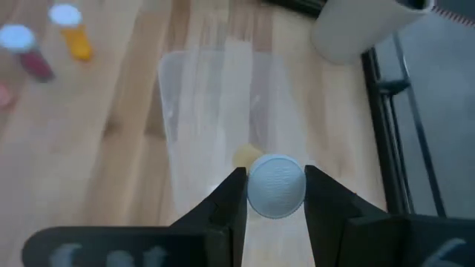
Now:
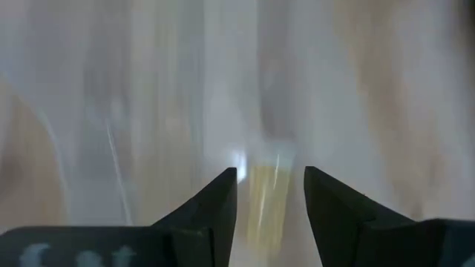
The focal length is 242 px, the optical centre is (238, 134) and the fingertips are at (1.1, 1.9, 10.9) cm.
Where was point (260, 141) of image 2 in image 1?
[247, 140]
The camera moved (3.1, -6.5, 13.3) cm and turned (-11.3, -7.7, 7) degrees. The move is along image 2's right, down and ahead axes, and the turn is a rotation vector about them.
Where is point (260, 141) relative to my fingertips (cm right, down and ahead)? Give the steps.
Same point in image 1: (247, 140)
Lens distortion: small
Without the rotation = (247, 140) rotated by (11.3, 7.7, -7) degrees = (278, 88)
Parallax in y = 88 - 141 = -53 px
Pixels from centre = 88 - 134 = -46 px
Depth = (focal length × move down - pixels from centre × move ahead) / parallax = (242 × (-6.5) - (-46) × 13.3) / (-53) = (-1573 - (-611.8)) / (-53) = -961.2 / (-53) = 18.1 cm
Right of the camera = (x - centre x) × depth / focal length = (260 - 238) × 18.1 / 242 = 1.6 cm
Down from the camera = (y - centre y) × depth / focal length = (141 - 134) × 18.1 / 242 = 0.5 cm
From the fingertips = (right, down, depth) - fingertips = (1.6, 0.5, 18.1) - (1.1, 1.9, 10.9) = (0.5, -1.4, 7.2) cm
Between the fingers? no
